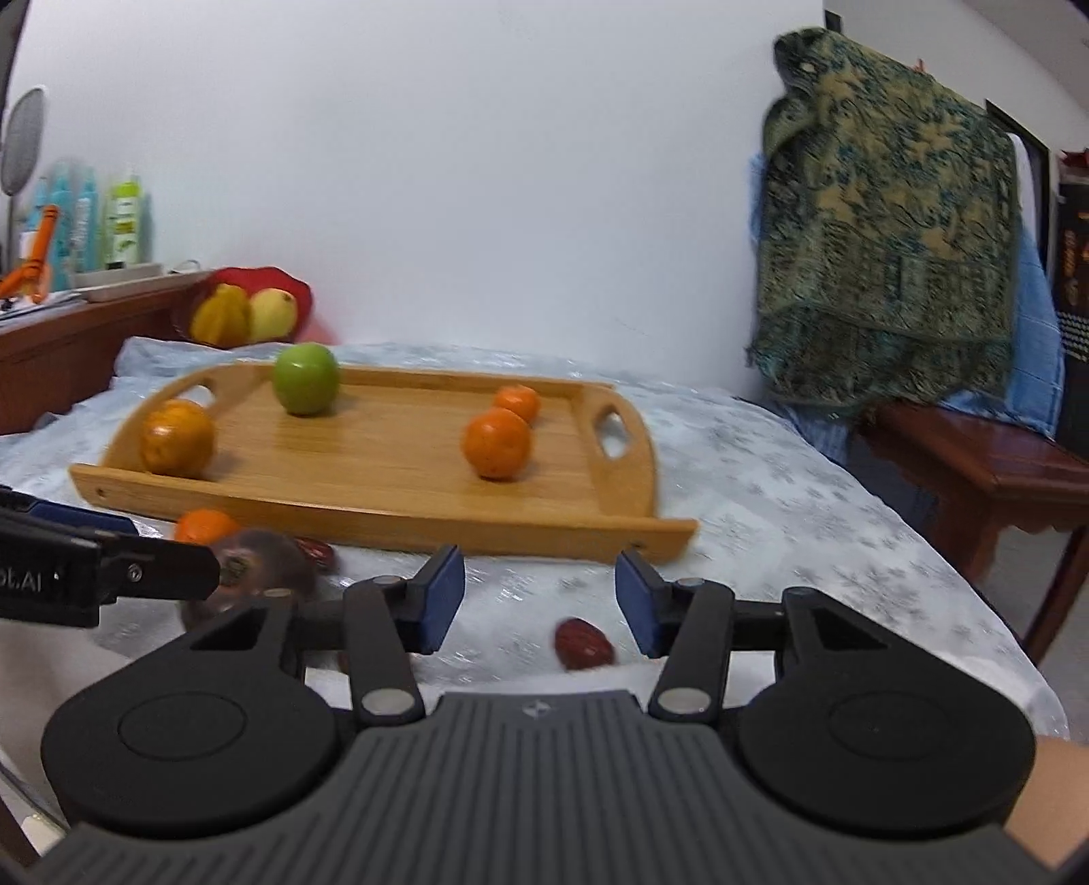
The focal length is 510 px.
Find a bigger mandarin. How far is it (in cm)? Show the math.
Position in the image: (497, 440)
Endpoints: (472, 419), (522, 469)
Size in pixels = √((522 − 472)² + (469 − 419)²) = 71 px
Actual size ≈ 4.2 cm
Distance from the camera = focal length × actual size ÷ size in pixels = 510 × 4.2 ÷ 71 = 30.2 cm
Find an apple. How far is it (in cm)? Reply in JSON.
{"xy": [304, 373], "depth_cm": 36.0}
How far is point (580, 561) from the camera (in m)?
0.25
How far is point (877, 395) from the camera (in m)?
0.65
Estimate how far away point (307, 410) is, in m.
0.37
